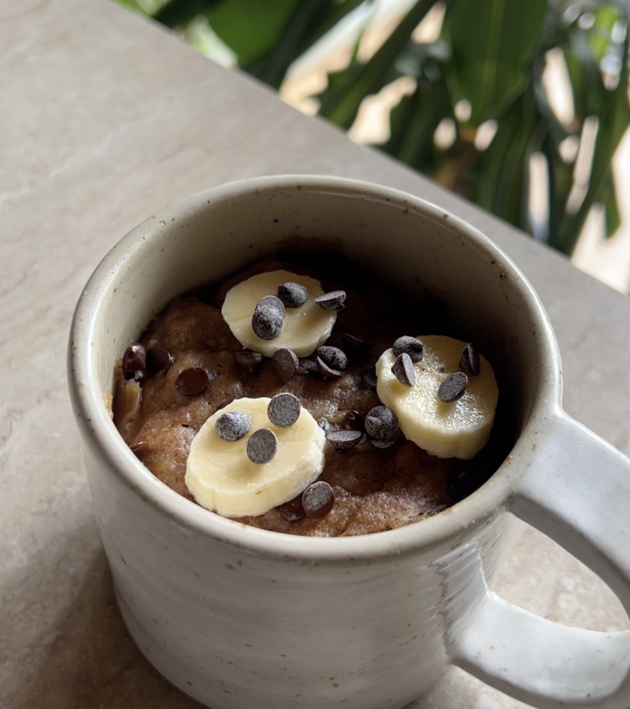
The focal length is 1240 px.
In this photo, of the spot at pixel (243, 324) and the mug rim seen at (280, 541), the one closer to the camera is the mug rim seen at (280, 541).
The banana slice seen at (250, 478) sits 23 centimeters from the camera.
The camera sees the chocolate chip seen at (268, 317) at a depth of 25 centimeters.
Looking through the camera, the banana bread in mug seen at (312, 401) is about 25 centimeters away.
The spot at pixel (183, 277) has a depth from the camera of 26 centimeters.
